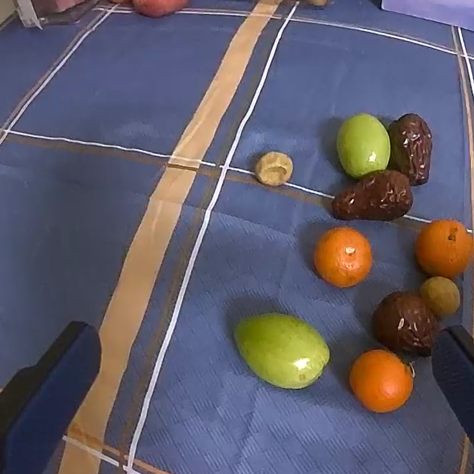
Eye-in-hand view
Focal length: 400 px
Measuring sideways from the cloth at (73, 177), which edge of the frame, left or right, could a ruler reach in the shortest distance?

left

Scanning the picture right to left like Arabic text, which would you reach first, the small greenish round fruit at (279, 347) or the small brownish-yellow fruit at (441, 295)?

the small brownish-yellow fruit

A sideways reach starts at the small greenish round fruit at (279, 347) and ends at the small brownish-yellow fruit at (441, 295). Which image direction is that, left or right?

right

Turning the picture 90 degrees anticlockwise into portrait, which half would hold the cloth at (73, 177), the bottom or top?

bottom

